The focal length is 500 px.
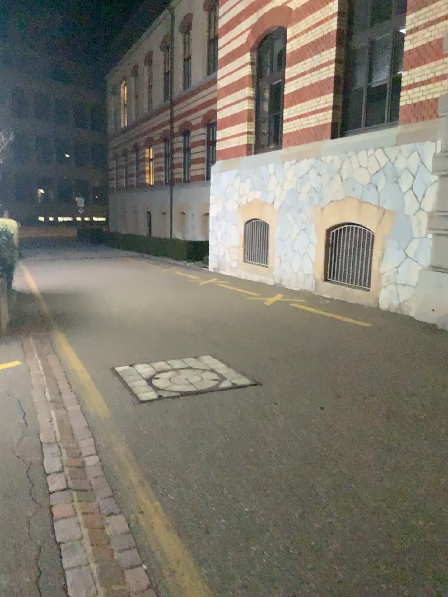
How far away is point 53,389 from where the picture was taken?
13.9ft

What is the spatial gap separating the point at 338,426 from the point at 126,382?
1939 millimetres

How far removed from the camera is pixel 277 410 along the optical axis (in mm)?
3844

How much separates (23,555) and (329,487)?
1.57 meters

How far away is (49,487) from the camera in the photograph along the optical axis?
8.82 ft

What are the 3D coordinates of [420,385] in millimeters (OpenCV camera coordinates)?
(1714, 809, 4328)

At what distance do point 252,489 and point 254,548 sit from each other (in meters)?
0.49

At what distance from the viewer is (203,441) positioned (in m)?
3.33

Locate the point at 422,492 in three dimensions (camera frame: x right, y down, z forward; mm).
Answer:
(1078, 1084, 2691)

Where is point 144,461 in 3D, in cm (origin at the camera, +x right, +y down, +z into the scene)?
(-48, 104, 304)

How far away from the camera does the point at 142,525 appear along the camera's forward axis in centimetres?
242

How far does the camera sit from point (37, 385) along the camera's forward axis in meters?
4.34

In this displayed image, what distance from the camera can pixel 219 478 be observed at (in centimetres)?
285

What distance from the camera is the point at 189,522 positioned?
8.01 feet

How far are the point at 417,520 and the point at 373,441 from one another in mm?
873

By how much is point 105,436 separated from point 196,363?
5.60ft

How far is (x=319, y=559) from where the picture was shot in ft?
7.09
